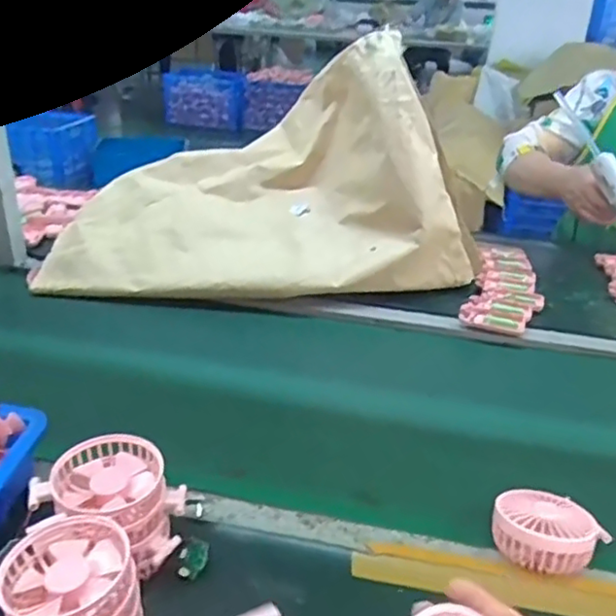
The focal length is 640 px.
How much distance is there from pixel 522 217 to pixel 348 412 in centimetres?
205.3

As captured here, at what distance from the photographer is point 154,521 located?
0.530m

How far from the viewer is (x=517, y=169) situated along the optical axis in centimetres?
130.3

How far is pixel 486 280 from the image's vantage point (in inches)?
41.58

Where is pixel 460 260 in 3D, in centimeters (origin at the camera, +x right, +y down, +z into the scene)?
(24.4, -7.6, 102.7)

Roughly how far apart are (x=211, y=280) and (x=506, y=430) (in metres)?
0.495

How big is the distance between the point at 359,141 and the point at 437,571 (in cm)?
67.5

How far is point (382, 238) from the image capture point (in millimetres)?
986

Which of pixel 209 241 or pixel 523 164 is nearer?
pixel 209 241

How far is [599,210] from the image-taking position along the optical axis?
3.610 feet

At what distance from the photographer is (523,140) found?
4.209ft

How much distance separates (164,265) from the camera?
101.6cm

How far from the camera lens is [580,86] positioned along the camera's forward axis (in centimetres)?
128.7

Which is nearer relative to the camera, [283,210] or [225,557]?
[225,557]

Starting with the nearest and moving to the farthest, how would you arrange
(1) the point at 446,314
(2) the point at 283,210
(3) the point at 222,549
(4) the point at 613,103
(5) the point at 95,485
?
(5) the point at 95,485, (3) the point at 222,549, (1) the point at 446,314, (2) the point at 283,210, (4) the point at 613,103

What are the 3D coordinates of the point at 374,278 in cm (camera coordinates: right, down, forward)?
(10.4, -4.6, 100.2)

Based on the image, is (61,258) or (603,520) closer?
(603,520)

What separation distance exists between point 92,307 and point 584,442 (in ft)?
2.283

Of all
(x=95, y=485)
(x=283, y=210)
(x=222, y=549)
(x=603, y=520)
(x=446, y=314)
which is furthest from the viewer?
(x=283, y=210)

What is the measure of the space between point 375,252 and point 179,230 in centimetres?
32.8

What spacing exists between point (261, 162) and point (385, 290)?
1.101 feet

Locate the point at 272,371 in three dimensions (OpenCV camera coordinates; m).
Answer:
(-0.047, 0.085, 0.858)

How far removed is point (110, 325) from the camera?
911 mm
